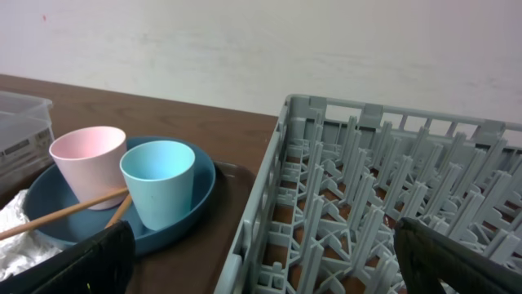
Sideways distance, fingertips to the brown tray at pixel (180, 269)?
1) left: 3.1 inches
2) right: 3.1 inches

1) left: 3.1 inches

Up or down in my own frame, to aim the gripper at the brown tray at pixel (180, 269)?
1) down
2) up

1) down

